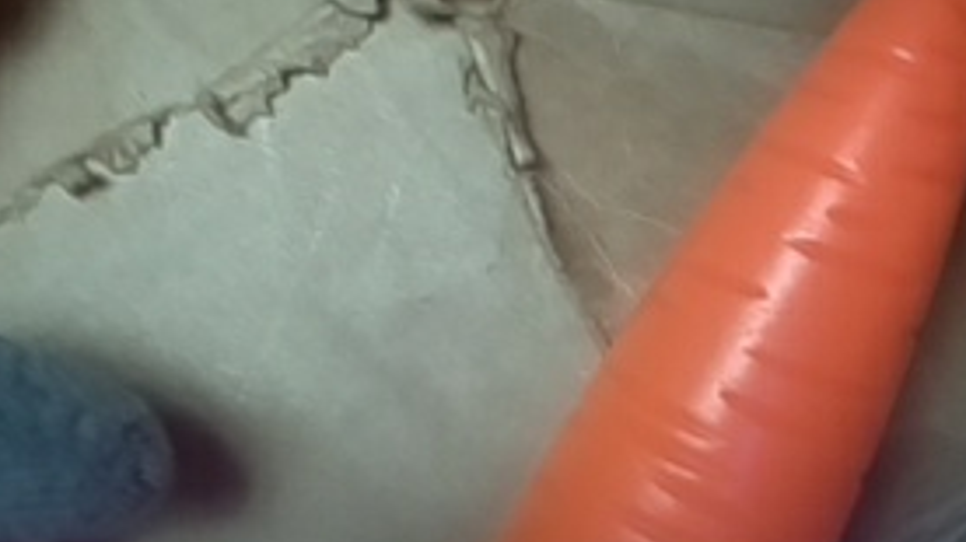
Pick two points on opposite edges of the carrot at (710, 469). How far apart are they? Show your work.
Actual size ≈ 2.5 cm
Edges: (581, 405), (838, 533)
Size in pixels = √((838 - 581)² + (533 - 405)²) = 287 px
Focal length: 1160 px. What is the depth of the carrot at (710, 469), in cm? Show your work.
Depth = focal length · actual size / size in pixels = 1160 · 2.5 / 287 = 10.1 cm
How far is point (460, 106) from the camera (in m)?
0.132
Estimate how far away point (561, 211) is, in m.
0.129
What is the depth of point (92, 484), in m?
0.104
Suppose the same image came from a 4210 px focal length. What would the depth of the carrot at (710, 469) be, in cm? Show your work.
Depth = focal length · actual size / size in pixels = 4210 · 2.5 / 287 = 36.7 cm
